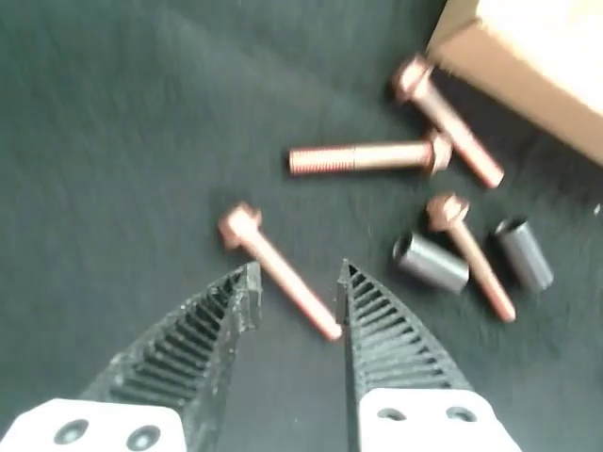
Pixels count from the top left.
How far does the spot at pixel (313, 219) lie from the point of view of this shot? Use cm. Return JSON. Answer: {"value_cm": 18.8}
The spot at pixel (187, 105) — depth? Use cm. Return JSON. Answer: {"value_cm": 17.7}
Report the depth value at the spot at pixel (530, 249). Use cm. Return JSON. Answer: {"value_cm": 18.7}
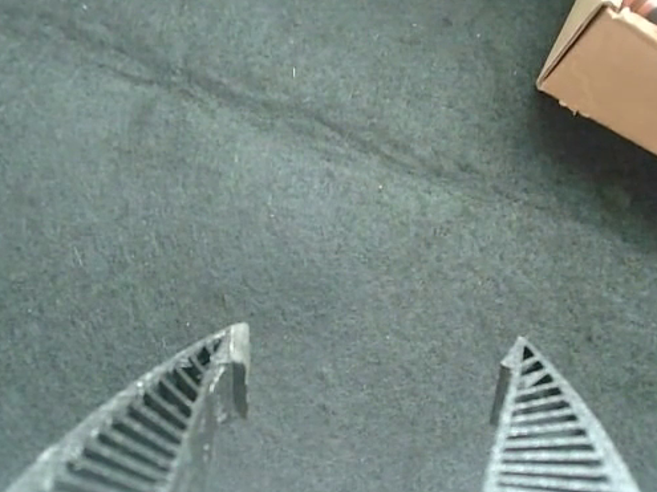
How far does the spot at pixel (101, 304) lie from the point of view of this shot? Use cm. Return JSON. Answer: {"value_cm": 15.1}
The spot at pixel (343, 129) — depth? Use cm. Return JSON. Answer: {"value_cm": 18.4}
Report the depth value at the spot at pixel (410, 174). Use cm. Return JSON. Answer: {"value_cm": 18.4}
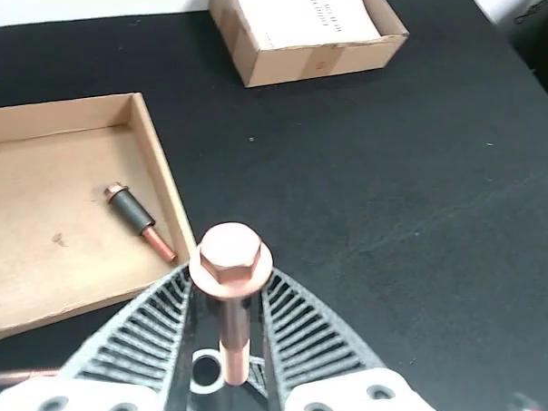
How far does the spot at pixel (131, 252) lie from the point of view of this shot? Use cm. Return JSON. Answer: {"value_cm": 29.5}
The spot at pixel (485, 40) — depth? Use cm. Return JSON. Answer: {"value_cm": 56.7}
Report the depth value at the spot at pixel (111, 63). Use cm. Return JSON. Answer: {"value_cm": 36.0}
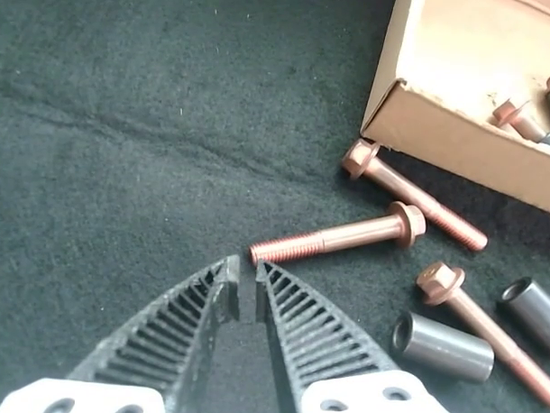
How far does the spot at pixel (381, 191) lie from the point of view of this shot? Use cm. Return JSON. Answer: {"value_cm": 18.0}
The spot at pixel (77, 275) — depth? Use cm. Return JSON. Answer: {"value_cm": 14.1}
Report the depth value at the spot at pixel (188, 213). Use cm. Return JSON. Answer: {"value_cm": 15.8}
